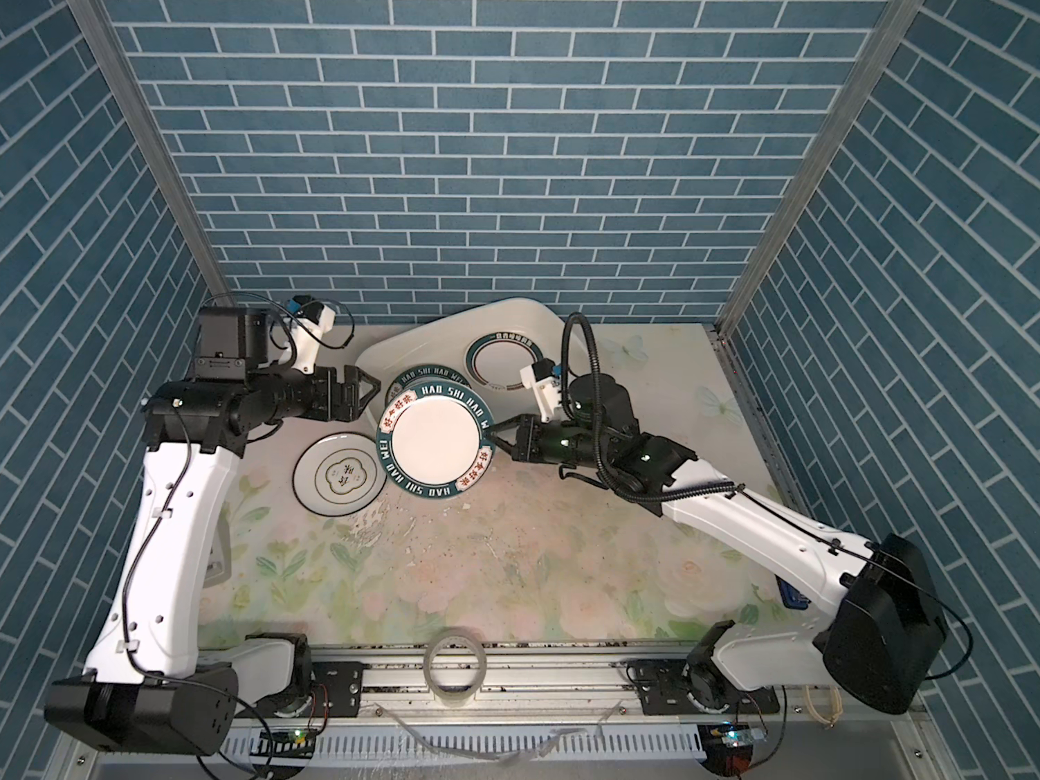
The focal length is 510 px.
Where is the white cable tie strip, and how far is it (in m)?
(597, 729), 0.725 m
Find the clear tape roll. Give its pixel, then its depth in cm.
(448, 699), 72.3 cm
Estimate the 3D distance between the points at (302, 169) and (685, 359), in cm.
92.8
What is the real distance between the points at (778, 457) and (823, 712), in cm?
48.1
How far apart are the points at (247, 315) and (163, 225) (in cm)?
62.9
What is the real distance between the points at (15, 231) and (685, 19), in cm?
98.1
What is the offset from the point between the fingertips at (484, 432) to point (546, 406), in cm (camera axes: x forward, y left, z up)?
-5.5, -8.5, 4.3
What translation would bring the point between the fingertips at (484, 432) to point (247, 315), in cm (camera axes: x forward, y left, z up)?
-24.7, 25.0, 14.9
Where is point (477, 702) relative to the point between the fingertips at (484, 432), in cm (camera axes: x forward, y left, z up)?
-2.0, 1.0, -39.3
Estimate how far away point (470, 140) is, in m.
0.919
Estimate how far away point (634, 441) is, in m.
0.617
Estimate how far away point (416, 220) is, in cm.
104.9
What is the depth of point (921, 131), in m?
0.751
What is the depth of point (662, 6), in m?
0.763
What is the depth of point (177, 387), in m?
0.465
